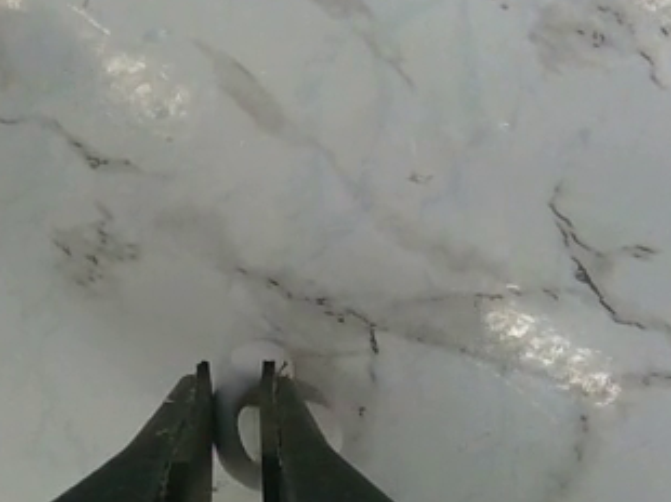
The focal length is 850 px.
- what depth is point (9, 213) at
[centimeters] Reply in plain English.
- From where the picture was taken, point (9, 213) is about 15.3 cm away.
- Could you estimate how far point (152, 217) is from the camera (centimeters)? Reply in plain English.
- Measured from the camera, point (152, 217) is 15.1 cm away.
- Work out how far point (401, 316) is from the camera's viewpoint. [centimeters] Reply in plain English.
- Relative to the camera, point (401, 316) sits at a depth of 15.5 cm.
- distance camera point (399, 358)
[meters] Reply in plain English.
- From where the picture was taken, point (399, 358) is about 0.158 m away.
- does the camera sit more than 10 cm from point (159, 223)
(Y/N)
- Y
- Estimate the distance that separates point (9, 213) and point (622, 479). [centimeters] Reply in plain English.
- distance from point (9, 213) to point (622, 479) is roughly 12.6 cm
